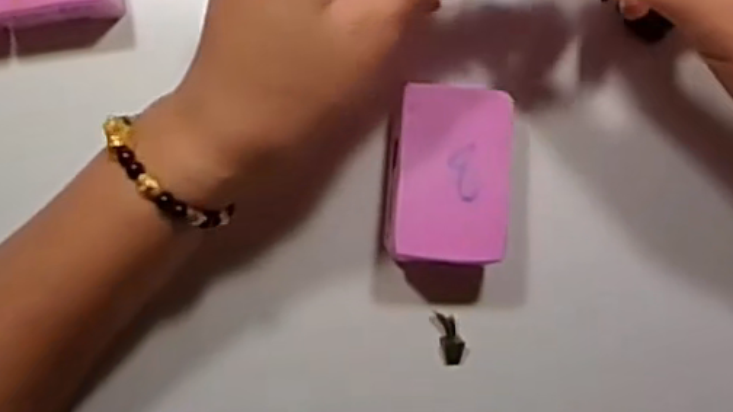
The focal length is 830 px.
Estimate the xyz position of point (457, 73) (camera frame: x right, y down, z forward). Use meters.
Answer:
(0.038, -0.056, 0.352)

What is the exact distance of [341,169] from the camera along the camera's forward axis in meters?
0.353

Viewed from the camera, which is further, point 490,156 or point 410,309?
point 410,309

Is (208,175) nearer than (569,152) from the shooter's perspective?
Yes

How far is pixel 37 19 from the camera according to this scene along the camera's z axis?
32.8 cm

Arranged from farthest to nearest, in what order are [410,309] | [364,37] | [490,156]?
[410,309]
[490,156]
[364,37]

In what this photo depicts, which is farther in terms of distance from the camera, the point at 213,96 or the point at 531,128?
the point at 531,128

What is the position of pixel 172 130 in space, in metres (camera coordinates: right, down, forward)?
(-0.064, -0.025, 0.275)

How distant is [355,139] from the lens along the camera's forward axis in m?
0.352

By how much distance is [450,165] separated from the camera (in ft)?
1.066

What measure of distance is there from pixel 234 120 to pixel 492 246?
115 millimetres

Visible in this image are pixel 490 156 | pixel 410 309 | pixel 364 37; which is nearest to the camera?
pixel 364 37

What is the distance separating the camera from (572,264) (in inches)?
14.15

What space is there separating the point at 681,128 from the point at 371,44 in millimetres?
164

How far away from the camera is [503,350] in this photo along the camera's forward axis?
1.187 ft

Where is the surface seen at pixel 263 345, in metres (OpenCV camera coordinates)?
(-0.044, 0.060, 0.361)

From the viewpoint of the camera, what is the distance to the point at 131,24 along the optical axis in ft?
1.159

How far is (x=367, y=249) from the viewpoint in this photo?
14.05 inches

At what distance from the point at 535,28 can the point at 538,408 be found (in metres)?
0.164

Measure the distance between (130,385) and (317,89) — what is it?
0.565ft

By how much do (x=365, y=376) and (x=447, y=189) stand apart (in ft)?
0.317

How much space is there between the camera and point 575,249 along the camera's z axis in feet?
1.177

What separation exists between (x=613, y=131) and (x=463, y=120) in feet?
0.243
